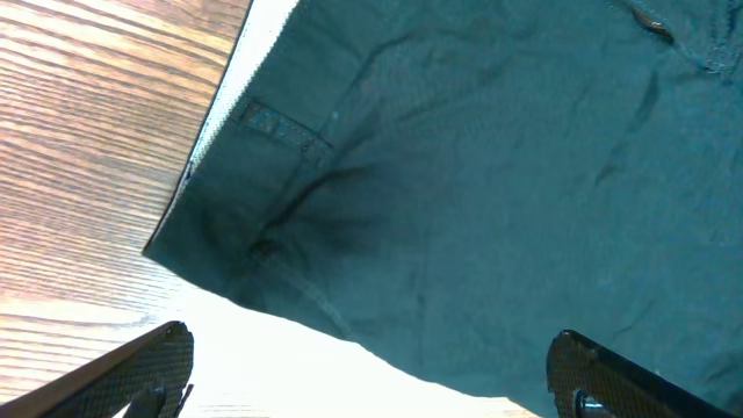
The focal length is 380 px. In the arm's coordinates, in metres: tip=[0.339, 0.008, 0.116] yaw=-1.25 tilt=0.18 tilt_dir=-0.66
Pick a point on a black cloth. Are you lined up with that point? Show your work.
Black cloth: at (462, 193)
Spot straight below the gripper: (338, 193)
Error right in the picture ≈ 0.072 m
Error up in the picture ≈ -0.002 m
Picture right, in the arm's axes = (cos(yaw), sin(yaw)) = (cos(-1.25), sin(-1.25)) = (0.315, -0.949)
Picture up, in the arm's axes = (-sin(yaw), cos(yaw)) = (0.949, 0.315)
Move = error right · picture right + error up · picture up = 0.072 · (0.315, -0.949) + (-0.002) · (0.949, 0.315) = (0.021, -0.069) m
Target = tip + move = (0.339, 0.008) + (0.021, -0.069) = (0.360, -0.061) m
Distance to move = √(0.021² + (-0.069)²) = 0.072 m
Lined up (within 0.02 m)? 0.072 ≥ 0.02, so no
